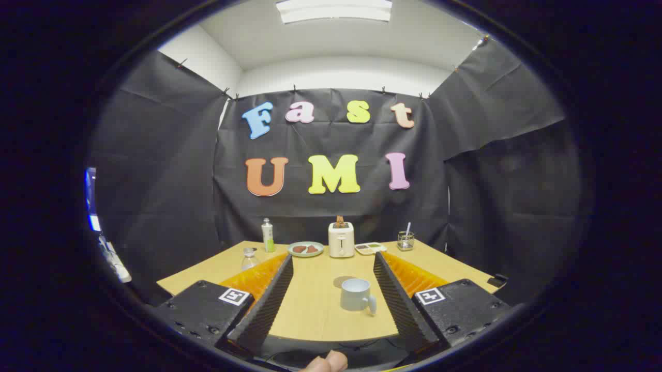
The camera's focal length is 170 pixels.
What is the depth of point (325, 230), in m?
1.056
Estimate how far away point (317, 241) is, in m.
1.043
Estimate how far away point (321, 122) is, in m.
1.134
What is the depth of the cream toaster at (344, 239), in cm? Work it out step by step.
True span ≈ 12.1 cm
Endpoints: (328, 239), (354, 239)
Span in pixels = 354 - 328 = 26 px
Distance from the camera = focal length · true span / span in pixels = 170 · 12.1 / 26 = 79.1 cm
